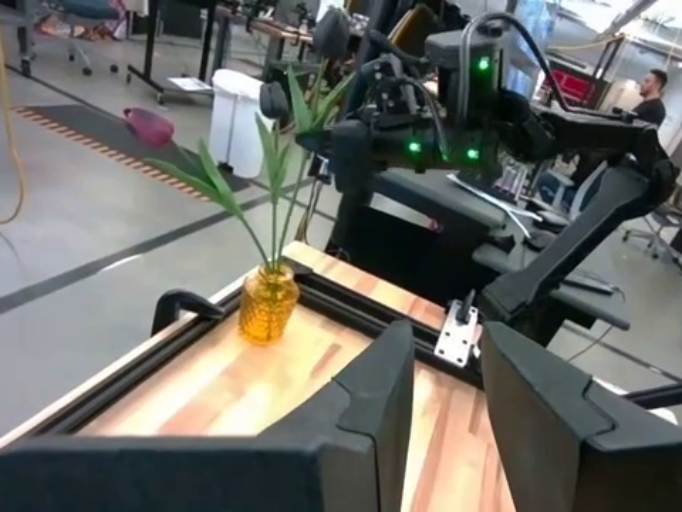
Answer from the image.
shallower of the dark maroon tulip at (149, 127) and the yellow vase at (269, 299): The dark maroon tulip.
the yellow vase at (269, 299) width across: 2.7 inches.
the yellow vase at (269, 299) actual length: 4.1 inches.
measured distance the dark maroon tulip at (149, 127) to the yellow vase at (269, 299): 9.4 inches.
